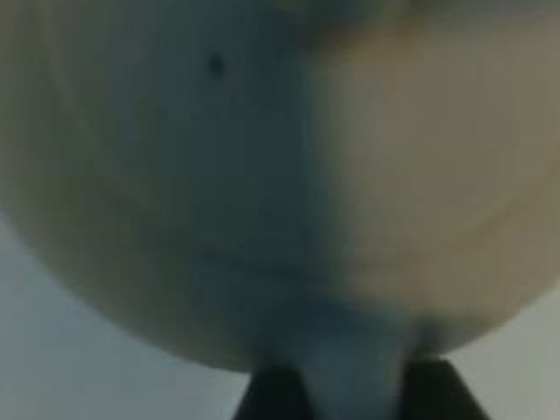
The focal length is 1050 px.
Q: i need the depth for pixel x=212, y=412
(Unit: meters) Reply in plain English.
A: The camera is separated from pixel x=212, y=412 by 0.286 m.
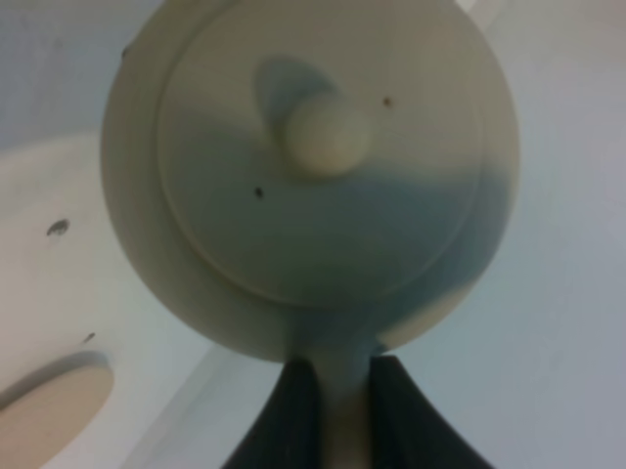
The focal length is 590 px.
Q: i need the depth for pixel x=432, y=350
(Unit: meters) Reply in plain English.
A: The camera is separated from pixel x=432, y=350 by 0.486 m.
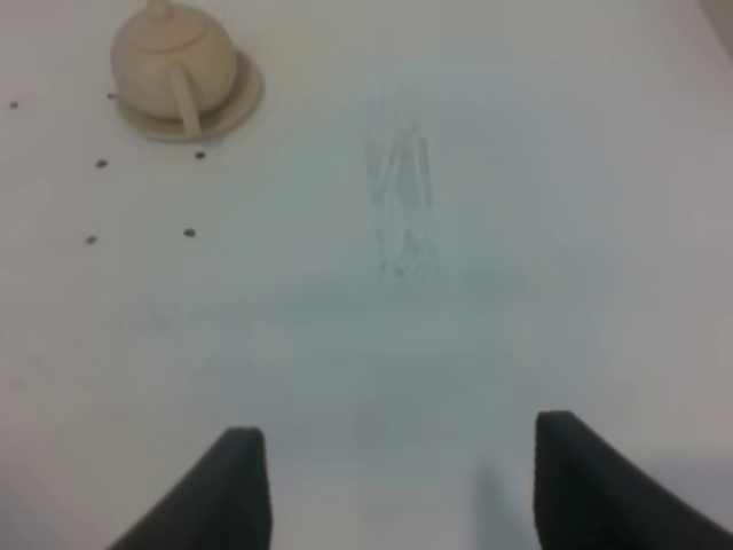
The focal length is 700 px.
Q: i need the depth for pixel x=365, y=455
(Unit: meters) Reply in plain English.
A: The camera is separated from pixel x=365, y=455 by 0.372 m.
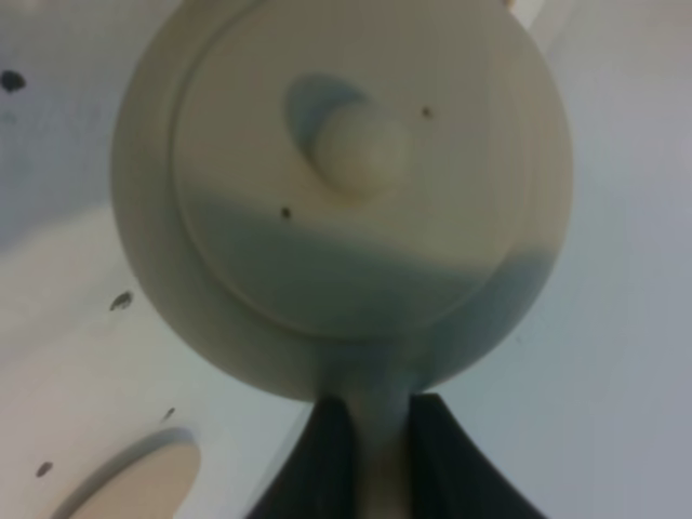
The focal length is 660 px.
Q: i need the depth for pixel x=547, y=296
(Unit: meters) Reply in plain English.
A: The camera is separated from pixel x=547, y=296 by 0.473 m.
